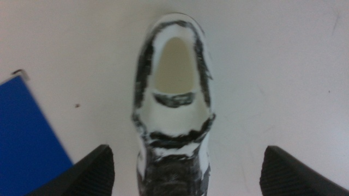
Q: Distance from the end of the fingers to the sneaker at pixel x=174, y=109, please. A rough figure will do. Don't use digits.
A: Three centimetres
